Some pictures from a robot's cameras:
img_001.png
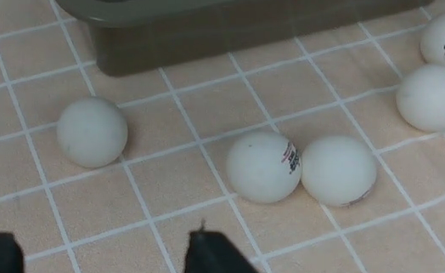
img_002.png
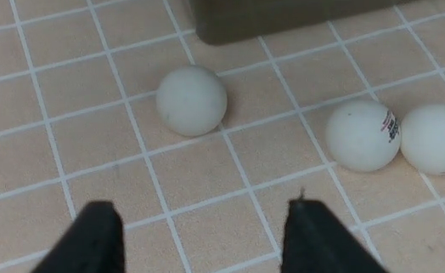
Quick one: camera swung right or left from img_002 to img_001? Right
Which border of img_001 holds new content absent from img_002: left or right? Right
